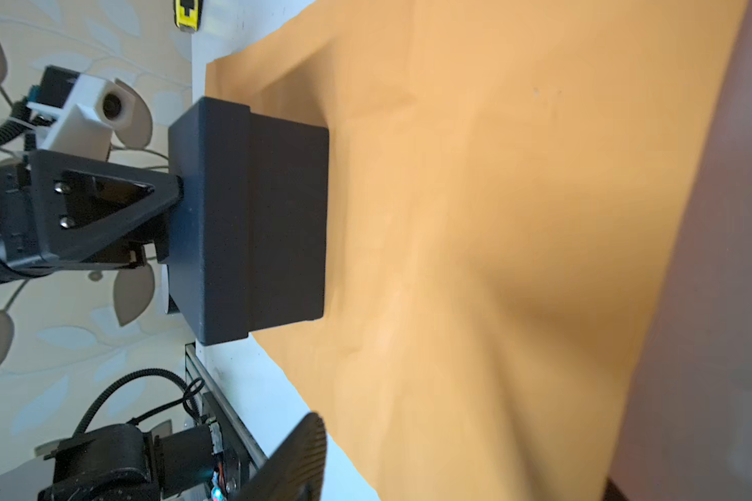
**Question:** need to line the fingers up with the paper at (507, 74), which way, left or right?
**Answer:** Confirmed: right.

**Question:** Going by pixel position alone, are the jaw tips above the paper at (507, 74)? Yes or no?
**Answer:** No.

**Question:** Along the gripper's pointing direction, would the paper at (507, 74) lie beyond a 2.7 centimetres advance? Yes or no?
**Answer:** yes

